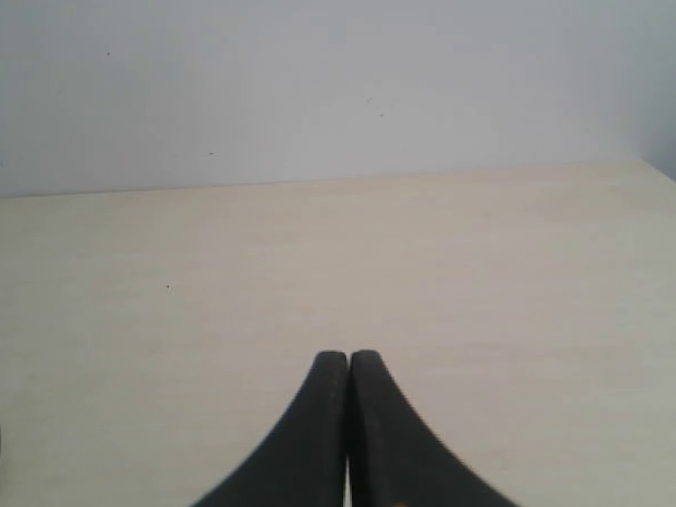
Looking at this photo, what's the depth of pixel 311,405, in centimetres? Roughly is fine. 9
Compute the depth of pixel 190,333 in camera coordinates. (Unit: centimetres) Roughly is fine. 44
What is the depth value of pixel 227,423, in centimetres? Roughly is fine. 36
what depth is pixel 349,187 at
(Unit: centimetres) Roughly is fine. 67
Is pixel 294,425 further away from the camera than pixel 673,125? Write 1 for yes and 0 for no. 0
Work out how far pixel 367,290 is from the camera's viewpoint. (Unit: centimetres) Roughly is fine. 48
